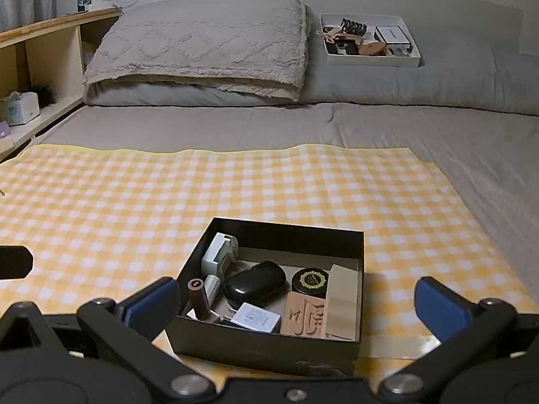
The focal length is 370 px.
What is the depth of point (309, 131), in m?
0.915
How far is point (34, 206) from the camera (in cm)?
54.6
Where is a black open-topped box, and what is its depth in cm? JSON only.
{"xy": [273, 349], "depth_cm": 31.6}
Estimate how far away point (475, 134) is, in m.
0.931
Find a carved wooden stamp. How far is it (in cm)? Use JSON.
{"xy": [305, 315], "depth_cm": 38.0}
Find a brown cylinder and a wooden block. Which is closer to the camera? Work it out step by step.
Brown cylinder: at (199, 293), depth ≈ 33.1 cm
Wooden block: at (344, 303), depth ≈ 39.5 cm
Comparison: 33.1 < 39.5
Closer: brown cylinder
